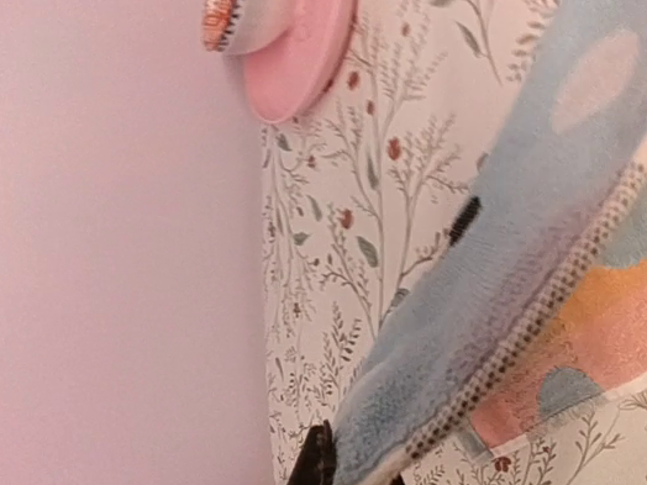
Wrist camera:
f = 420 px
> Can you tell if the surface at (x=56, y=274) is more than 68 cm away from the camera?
No.
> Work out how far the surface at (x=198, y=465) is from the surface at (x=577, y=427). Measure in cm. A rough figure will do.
Approximately 48 cm.
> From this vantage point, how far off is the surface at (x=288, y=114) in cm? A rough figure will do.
Approximately 34 cm.
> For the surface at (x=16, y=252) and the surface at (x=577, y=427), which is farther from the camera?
The surface at (x=16, y=252).
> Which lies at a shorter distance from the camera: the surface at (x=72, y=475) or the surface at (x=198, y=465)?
The surface at (x=72, y=475).
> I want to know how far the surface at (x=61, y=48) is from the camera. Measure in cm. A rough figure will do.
Approximately 35 cm.
